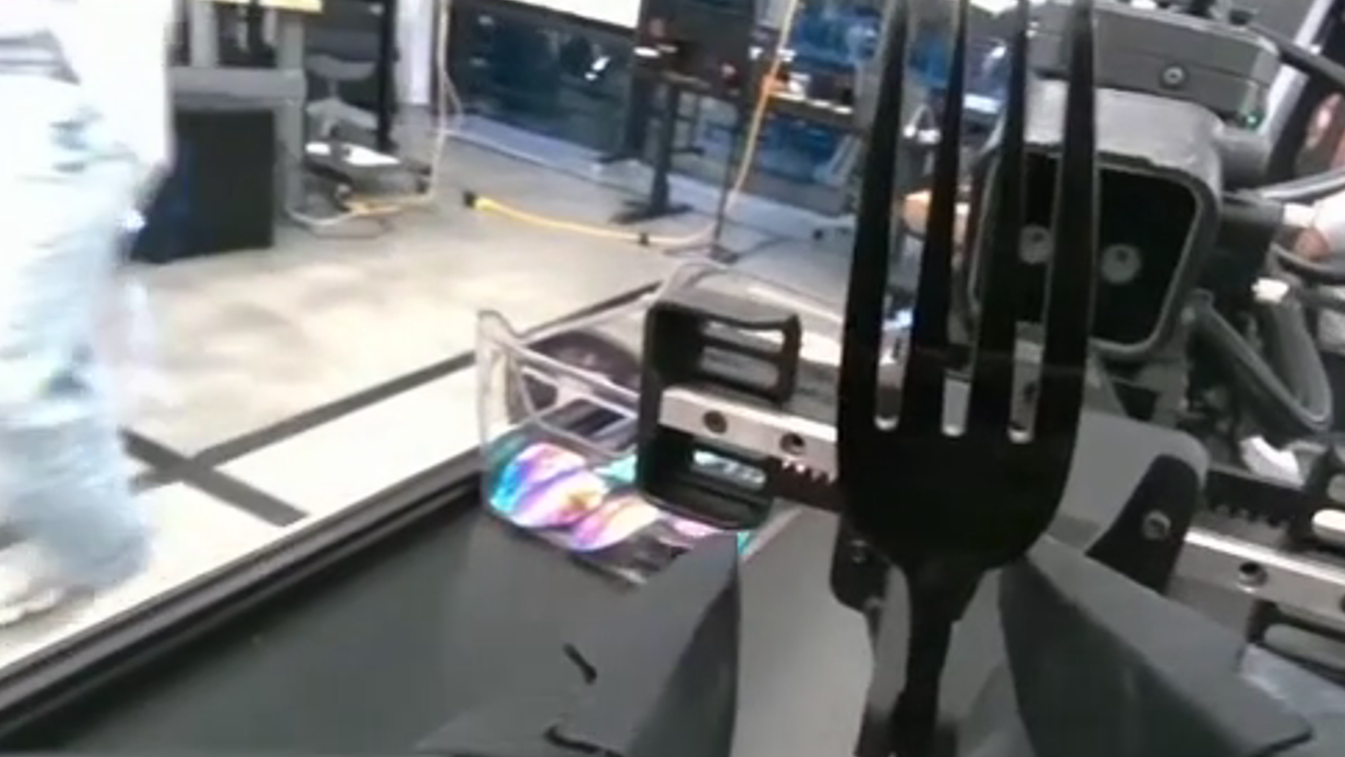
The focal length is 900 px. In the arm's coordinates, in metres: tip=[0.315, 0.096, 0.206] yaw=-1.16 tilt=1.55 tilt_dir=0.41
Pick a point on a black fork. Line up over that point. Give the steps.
Black fork: at (952, 489)
Where the gripper would land: (874, 575)
Offset right in the image: about 0.004 m
Offset up in the image: about -0.006 m (as if seen from straight overhead; perspective puts the point's pixel above the landing spot)
Image right, in the arm's axes = (cos(yaw), sin(yaw)) = (cos(-1.16), sin(-1.16)) = (0.399, -0.917)
Image up, in the arm's axes = (-sin(yaw), cos(yaw)) = (0.917, 0.399)
Move = offset right * image right + offset up * image up = 0.004 * (0.399, -0.917) + (-0.006) * (0.917, 0.399) = (-0.004, -0.006) m
Goal = tip + move = (0.315, 0.096) + (-0.004, -0.006) = (0.311, 0.090) m
Distance to move = sqrt((-0.004)^2 + (-0.006)^2) = 0.007 m
Lined up before the move (within 0.02 m)? 0.007 < 0.02, so yes
